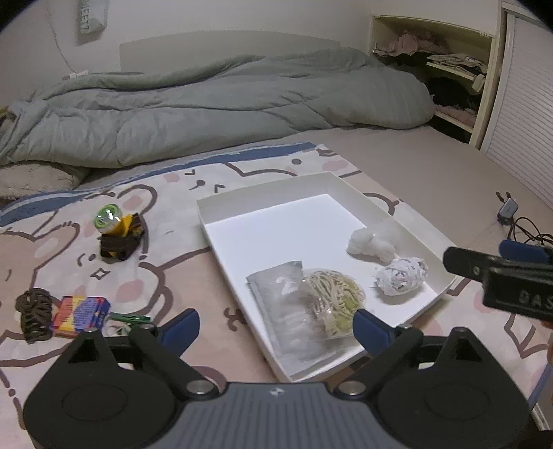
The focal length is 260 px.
What's farther from the viewpoint: the white tray at (263, 193) or the colourful small box at (81, 316)?
Answer:
The farther one is the white tray.
If I'm looking through this camera, how far away is the dark strap at (115, 234)? Report lengths in millimetres.
Answer:
Approximately 354 millimeters.
What's the distance from my viewpoint to the grey duvet at (207, 103)? Report lengths in millimetres.
Answer:
677 millimeters or so.
Report the depth value at the white fluffy wad at (371, 243). Report lengths in millimetres.
Answer:
It's 364 millimeters away.
Compare point (465, 130) with the green clip at (129, 317): which one is closer to the camera?
Answer:
That's the green clip at (129, 317).
i need the depth for point (272, 238)
Report lengths in millimetres.
Answer:
About 411 millimeters.
Tell me how far into the scene point (208, 336) sits, measured from the camera. Report lengths in millimetres.
Answer:
Estimated at 280 millimeters.
Is point (441, 132) in excess of 2000 millimeters from the lens? True or false?
Answer:
false
